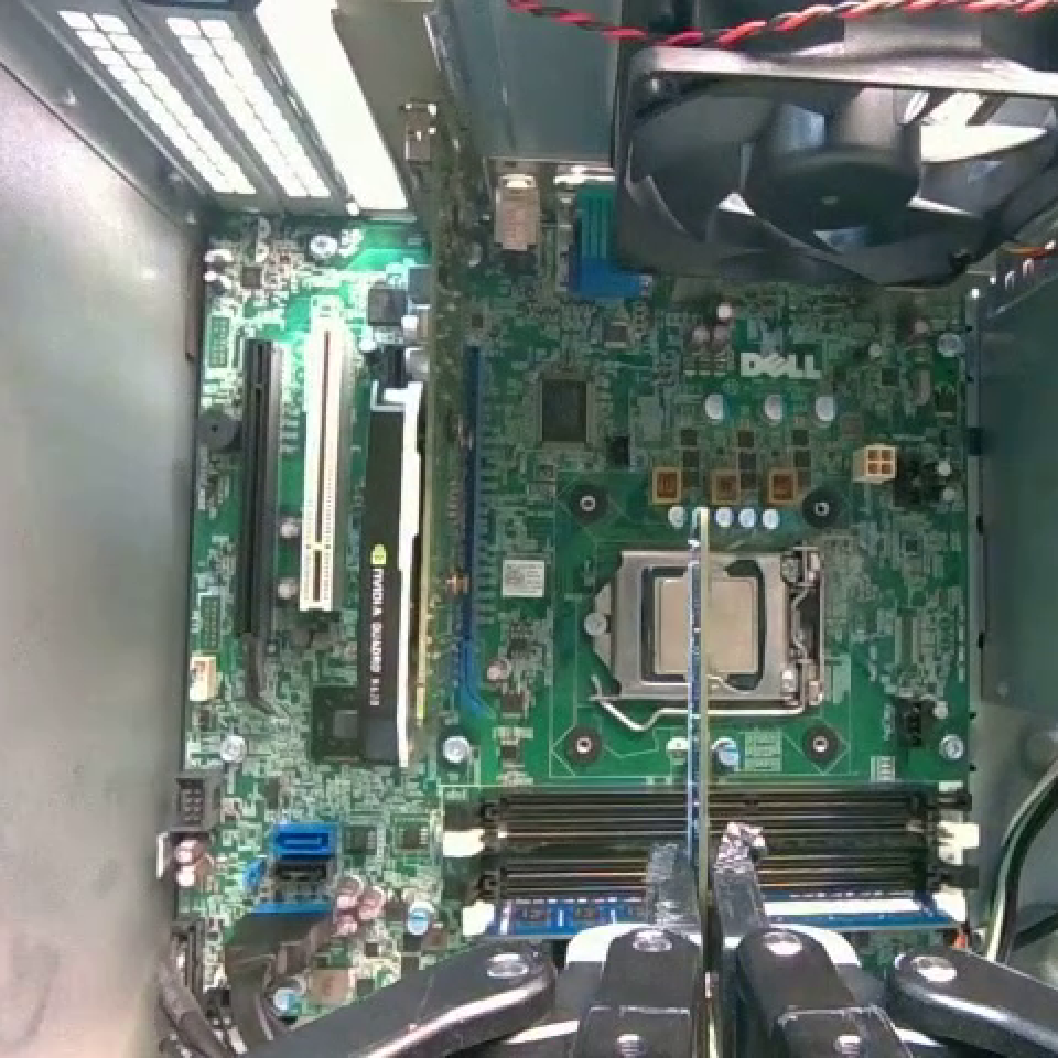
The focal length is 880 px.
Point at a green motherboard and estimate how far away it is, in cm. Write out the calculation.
Pixel: (503, 391)
Opposite edges: (193, 572), (967, 624)
Size in the image = √((967 − 193)² + (624 − 572)²) = 776 px
Real size ≈ 24.4 cm
Depth = focal length × real size ÷ size in the image = 880 × 24.4 ÷ 776 = 27.7 cm
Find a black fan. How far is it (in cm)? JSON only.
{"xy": [876, 153], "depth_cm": 17.2}
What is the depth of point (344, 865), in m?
0.263
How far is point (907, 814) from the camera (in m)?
0.274
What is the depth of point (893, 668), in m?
0.283
